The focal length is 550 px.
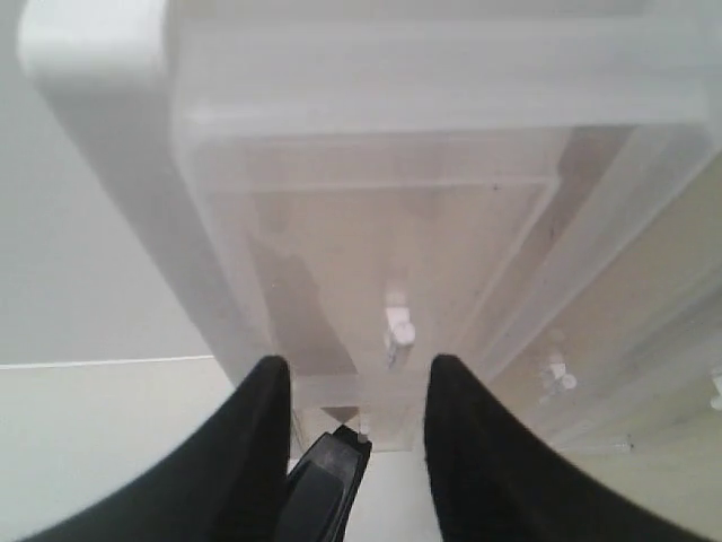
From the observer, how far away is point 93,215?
58.5 centimetres

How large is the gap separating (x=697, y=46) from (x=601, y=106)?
0.023m

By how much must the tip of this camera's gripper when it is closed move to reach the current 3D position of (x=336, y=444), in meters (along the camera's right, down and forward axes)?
(-0.010, 0.063, 0.151)

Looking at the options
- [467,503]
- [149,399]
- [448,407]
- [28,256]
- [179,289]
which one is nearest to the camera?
[467,503]

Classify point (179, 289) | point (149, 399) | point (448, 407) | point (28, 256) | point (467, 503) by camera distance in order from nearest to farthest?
point (467, 503), point (448, 407), point (179, 289), point (28, 256), point (149, 399)

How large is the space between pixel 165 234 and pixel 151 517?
0.069 metres

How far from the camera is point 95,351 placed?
90.7 centimetres

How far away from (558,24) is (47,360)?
1.010m

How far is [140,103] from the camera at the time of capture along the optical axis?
0.096 metres

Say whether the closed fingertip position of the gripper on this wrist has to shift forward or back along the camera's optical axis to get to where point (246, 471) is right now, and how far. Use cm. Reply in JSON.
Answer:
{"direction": "back", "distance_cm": 4.2}

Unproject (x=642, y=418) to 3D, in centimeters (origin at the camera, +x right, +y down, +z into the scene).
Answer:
(17.7, 10.6, 35.1)

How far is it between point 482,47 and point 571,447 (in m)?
0.363

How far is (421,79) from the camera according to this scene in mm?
108

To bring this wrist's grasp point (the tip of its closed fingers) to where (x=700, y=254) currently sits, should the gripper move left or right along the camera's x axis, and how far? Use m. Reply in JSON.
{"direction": "right", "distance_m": 0.111}

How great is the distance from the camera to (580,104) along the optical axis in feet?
0.374

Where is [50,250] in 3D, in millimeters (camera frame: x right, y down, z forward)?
(-351, 2, 638)

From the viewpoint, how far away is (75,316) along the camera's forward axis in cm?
79.1

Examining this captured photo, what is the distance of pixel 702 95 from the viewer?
0.120m

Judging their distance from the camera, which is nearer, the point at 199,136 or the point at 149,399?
the point at 199,136

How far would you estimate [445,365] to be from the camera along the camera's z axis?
104mm

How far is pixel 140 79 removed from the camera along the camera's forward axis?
9.3cm

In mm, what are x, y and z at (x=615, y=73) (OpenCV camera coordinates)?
(52, -35, 113)

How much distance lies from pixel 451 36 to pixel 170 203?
6.4cm

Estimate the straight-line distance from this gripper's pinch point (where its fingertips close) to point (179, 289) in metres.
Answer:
0.053

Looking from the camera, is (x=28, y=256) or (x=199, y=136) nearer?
(x=199, y=136)

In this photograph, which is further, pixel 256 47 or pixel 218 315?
pixel 218 315

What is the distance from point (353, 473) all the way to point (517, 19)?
0.221 metres
